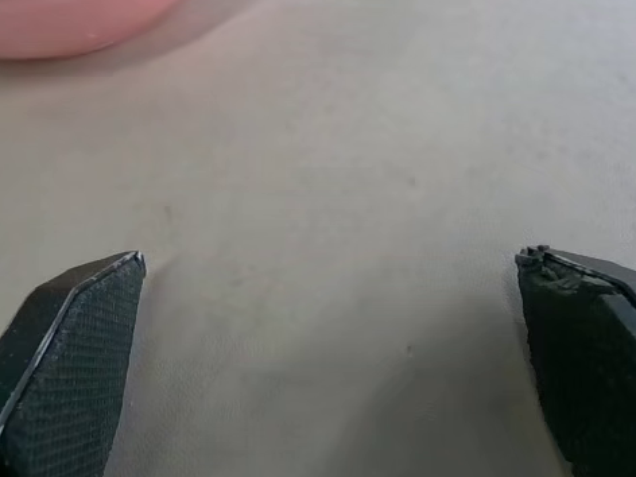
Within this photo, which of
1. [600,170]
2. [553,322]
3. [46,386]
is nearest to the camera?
[46,386]

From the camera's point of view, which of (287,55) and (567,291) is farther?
(287,55)

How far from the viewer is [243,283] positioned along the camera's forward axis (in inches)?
4.21

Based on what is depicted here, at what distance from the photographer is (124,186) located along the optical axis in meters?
0.122

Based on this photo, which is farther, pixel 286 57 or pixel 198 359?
pixel 286 57

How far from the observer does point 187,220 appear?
0.379ft

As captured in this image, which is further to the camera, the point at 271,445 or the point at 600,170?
the point at 600,170

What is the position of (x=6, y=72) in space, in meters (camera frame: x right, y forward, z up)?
(-0.092, 0.148, 0.049)

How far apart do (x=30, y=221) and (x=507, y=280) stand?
0.341ft

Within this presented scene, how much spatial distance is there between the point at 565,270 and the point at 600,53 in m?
0.087

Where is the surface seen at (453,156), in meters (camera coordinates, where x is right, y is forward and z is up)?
(0.032, 0.129, 0.019)

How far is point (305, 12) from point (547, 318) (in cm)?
11.7

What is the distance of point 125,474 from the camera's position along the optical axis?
0.290 feet

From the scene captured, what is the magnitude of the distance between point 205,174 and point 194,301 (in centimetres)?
3.4

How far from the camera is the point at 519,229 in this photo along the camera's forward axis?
118 millimetres

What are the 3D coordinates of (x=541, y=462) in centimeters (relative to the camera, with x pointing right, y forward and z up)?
(3.5, 8.7, -3.5)

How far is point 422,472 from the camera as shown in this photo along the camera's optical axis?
8.6 centimetres

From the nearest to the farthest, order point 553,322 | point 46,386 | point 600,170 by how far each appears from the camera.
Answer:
1. point 46,386
2. point 553,322
3. point 600,170

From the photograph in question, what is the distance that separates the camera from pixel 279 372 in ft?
0.317

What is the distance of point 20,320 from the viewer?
0.068 m

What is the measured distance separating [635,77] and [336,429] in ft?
0.383

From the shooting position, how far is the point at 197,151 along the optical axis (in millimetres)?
131
